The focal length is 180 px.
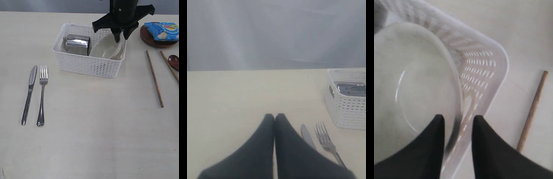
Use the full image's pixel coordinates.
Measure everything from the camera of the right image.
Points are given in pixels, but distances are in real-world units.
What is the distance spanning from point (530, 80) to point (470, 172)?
5.65 inches

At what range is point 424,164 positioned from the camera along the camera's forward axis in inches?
2.45

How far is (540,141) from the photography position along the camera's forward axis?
0.262 metres

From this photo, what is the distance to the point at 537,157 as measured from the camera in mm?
267

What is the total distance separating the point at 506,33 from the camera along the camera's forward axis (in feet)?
0.727

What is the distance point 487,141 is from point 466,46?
148 millimetres

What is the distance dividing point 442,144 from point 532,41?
183mm

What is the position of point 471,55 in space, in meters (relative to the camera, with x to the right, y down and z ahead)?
(0.009, -0.040, 0.217)

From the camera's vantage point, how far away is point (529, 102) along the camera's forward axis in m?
0.249

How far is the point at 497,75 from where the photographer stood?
0.230m

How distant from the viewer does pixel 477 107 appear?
0.234m

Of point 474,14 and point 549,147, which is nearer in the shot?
point 474,14

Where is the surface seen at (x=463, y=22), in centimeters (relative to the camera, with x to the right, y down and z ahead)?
(0.0, -7.7, 20.8)

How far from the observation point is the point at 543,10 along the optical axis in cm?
22.6

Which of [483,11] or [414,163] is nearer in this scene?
[414,163]

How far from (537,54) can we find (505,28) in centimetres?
5.5

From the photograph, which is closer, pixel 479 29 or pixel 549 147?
pixel 479 29

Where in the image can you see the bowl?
[402,93]
